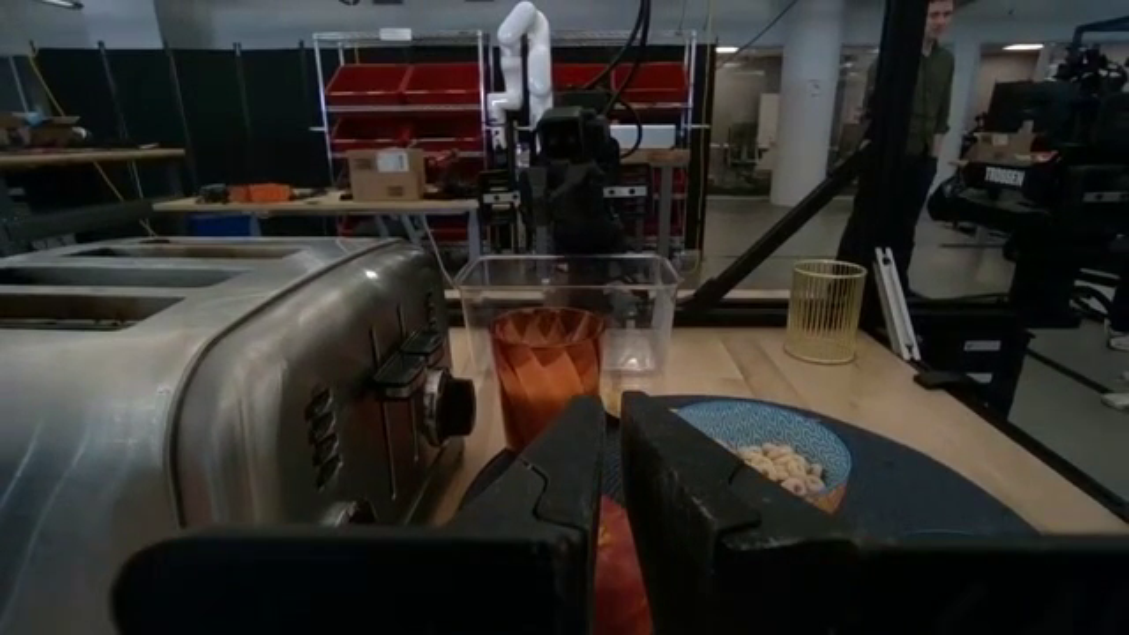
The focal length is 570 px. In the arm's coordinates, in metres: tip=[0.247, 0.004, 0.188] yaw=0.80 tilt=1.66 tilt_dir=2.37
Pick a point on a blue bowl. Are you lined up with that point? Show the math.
Blue bowl: pixel (738, 422)
Where the gripper would land if it went straight down: below the picture
Gap right in the picture ≈ 0.111 m
Gap up in the picture ≈ 0.275 m
Picture right, in the arm's axes = (cos(yaw), sin(yaw)) = (cos(0.80), sin(0.80)) = (0.697, 0.717)
Picture up, in the arm's axes = (-sin(yaw), cos(yaw)) = (-0.717, 0.697)
Move = gap right × picture right + gap up × picture up = 0.111 × (0.697, 0.717) + 0.275 × (-0.717, 0.697) = (-0.120, 0.271) m
Target = tip + move = (0.247, 0.004) + (-0.120, 0.271) = (0.127, 0.275) m
Distance to move = √((-0.120)² + 0.271²) = 0.296 m
Lined up (within 0.02 m)? 0.296 ≥ 0.02, so no
